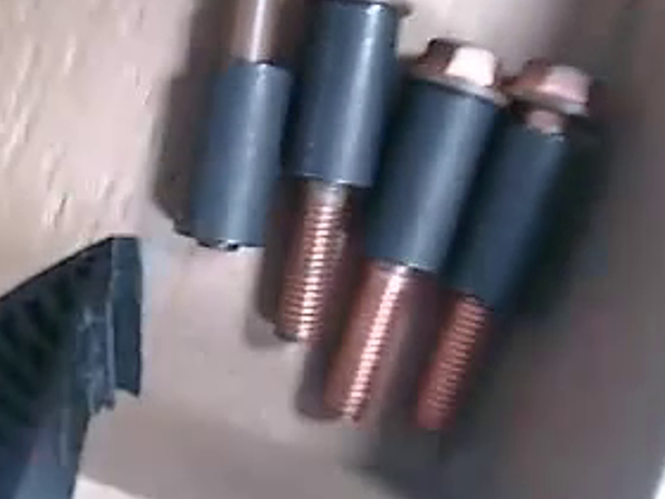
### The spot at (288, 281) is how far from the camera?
8 inches

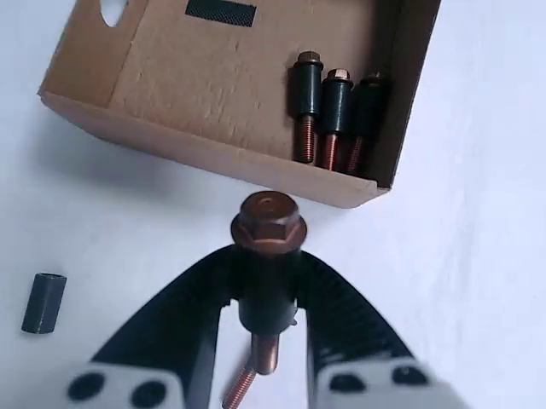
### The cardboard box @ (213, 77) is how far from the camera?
11 inches

